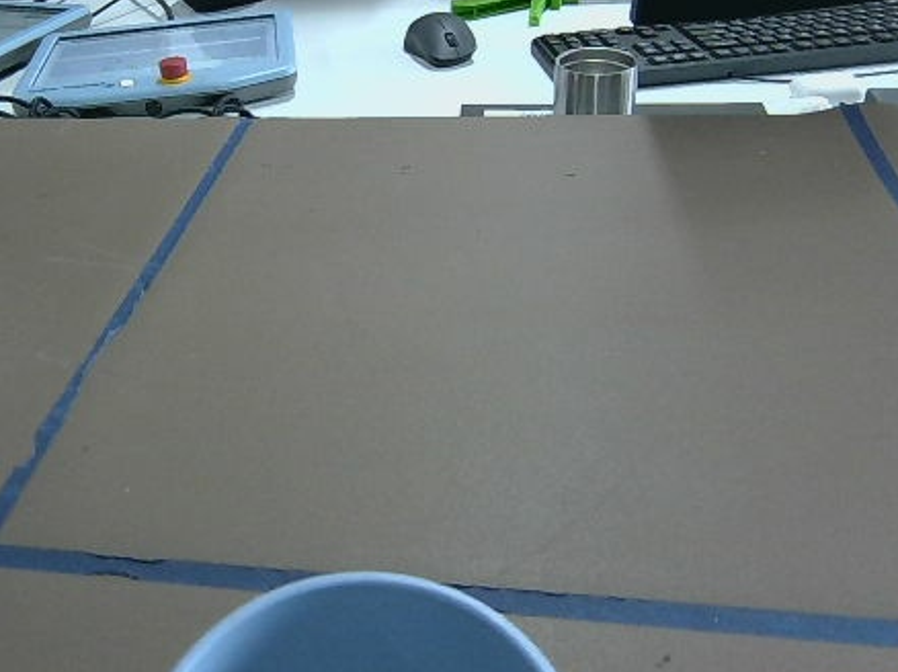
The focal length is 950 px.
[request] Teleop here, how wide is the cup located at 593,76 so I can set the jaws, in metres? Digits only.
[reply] 0.06
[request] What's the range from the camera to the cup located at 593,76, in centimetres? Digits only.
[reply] 66
